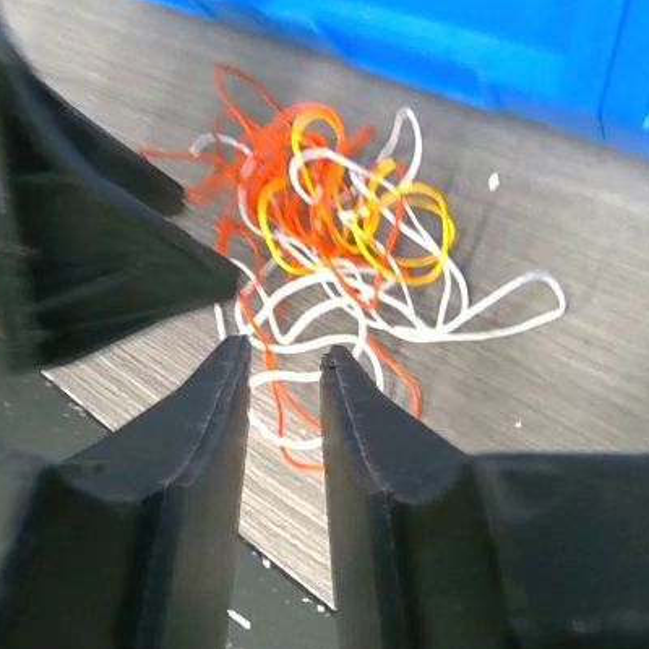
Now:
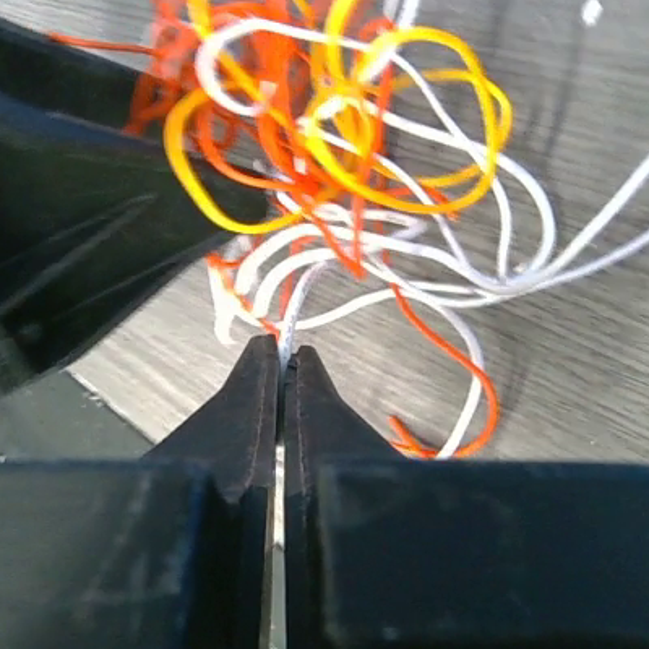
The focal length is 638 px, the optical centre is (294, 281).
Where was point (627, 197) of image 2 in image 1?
[507, 291]
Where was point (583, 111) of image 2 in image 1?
[485, 236]
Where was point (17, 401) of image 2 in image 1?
out of view
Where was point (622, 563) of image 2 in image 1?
on the gripper
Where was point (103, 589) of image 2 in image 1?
on the gripper
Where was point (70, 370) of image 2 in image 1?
[57, 381]
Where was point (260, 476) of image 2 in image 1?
on the gripper
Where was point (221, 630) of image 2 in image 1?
on the gripper
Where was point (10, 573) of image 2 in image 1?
on the gripper
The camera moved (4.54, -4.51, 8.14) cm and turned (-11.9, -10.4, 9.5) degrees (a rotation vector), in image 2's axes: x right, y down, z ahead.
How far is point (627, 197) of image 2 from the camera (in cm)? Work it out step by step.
Match in image 1: (507, 291)
Lens distortion: small
Without the rotation = (507, 291) rotated by (11.9, 10.4, -9.5) degrees = (640, 102)
Disparity in y = 102 - 197 = -95 px
Pixels from centre = 102 - 281 = -179 px
Depth = (focal length * move down - pixels from centre * move ahead) / disparity = (638 * (-4.51) - (-179) * 8.14) / (-95) = (-2877.38 - (-1457.06)) / (-95) = -1420.32 / (-95) = 15.0 cm
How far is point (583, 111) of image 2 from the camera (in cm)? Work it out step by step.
Match in image 1: (485, 236)
Lens distortion: small
Without the rotation = (485, 236) rotated by (11.9, 10.4, -9.5) degrees = (608, 44)
Disparity in y = 44 - 111 = -67 px
Pixels from centre = 44 - 281 = -237 px
Depth = (focal length * move down - pixels from centre * move ahead) / disparity = (638 * (-4.51) - (-237) * 8.14) / (-67) = (-2877.38 - (-1929.18)) / (-67) = -948.2 / (-67) = 14.2 cm
